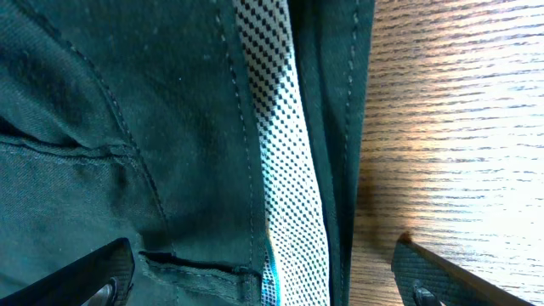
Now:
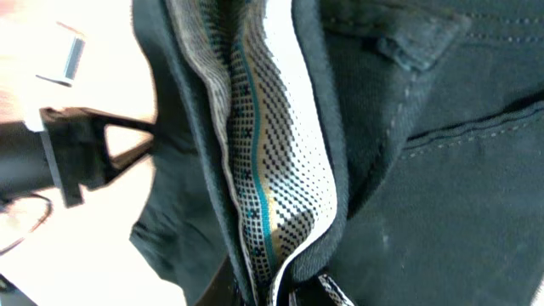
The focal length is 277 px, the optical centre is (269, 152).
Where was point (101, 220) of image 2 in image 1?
out of view
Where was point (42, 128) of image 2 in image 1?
out of view
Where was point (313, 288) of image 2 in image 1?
on the gripper
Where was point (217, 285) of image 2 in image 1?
on the gripper
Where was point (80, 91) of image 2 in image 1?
out of view
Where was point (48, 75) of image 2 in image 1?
out of view
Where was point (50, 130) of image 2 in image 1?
out of view
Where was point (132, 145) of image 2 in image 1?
out of view
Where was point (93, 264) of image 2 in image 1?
out of view
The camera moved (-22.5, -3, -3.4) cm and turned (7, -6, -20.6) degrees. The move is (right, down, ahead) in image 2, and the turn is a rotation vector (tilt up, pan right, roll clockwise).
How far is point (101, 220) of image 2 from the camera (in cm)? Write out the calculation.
Same point in image 1: out of view, so can't triangulate
Depth by eye ≈ 36.3 cm
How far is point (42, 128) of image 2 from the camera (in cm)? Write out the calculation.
Same point in image 1: out of view, so can't triangulate
Depth by eye ≈ 19.5 cm
